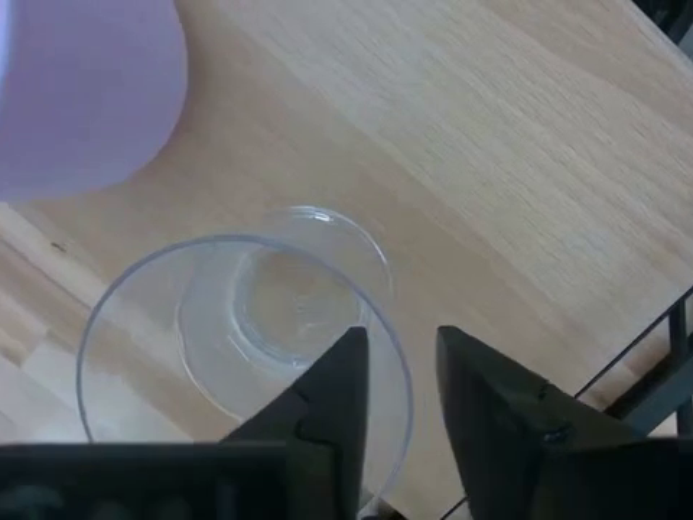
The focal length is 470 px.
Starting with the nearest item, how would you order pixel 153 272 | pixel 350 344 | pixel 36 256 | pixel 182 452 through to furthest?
pixel 182 452, pixel 350 344, pixel 153 272, pixel 36 256

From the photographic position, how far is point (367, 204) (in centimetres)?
17.0

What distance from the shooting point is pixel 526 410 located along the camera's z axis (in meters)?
0.07

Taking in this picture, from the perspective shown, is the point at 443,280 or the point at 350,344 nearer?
the point at 350,344

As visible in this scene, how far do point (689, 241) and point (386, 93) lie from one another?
120 millimetres

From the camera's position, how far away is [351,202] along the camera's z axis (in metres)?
0.17

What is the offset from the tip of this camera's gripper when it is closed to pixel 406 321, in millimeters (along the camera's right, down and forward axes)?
(10, 4, 69)

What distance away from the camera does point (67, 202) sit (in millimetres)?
179

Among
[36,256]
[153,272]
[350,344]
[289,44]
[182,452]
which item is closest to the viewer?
[182,452]

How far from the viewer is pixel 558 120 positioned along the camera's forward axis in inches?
6.22

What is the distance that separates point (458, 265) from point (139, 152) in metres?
0.11

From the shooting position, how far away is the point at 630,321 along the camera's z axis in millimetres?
171

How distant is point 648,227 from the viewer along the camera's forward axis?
0.535 feet

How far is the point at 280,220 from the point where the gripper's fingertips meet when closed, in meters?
0.08

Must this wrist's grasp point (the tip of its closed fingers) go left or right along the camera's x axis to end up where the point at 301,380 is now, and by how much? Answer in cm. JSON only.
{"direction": "left", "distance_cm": 2.0}

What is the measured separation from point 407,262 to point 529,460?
11.5 cm

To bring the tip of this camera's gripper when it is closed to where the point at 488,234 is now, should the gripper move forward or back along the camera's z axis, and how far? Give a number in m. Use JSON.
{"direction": "forward", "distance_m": 0.060}

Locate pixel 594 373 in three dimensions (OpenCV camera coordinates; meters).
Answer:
(0.095, 0.044, 0.177)

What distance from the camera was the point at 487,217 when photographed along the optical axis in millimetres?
167

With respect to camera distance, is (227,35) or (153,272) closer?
(227,35)

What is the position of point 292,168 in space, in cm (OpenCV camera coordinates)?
(-1.9, -3.3, 16.9)

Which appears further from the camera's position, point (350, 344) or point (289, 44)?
point (289, 44)

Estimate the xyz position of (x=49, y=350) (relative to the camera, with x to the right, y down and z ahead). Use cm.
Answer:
(-22.6, 6.9, 35.8)

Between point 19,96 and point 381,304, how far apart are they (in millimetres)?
126

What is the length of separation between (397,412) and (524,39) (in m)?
0.14

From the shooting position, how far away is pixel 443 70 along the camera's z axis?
158mm

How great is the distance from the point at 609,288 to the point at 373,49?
0.394 ft
